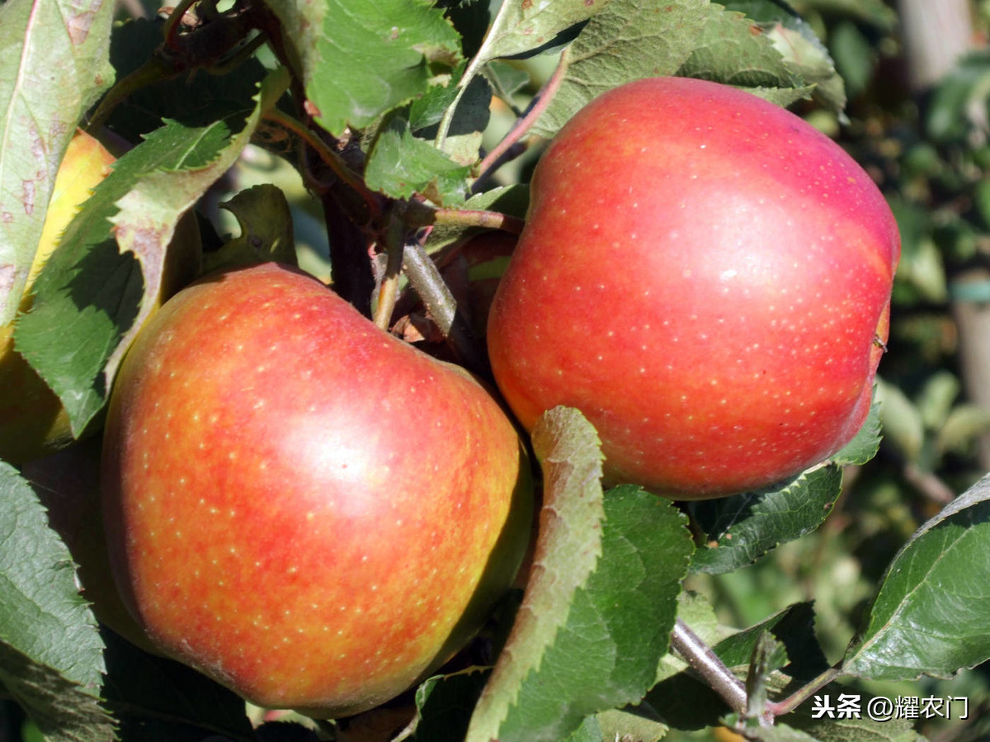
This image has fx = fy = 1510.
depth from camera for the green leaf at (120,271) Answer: 10.2 inches
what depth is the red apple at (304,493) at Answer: 10.3 inches
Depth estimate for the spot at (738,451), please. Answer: 10.9 inches
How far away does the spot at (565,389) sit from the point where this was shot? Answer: 10.9 inches
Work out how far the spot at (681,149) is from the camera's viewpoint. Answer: 10.8 inches
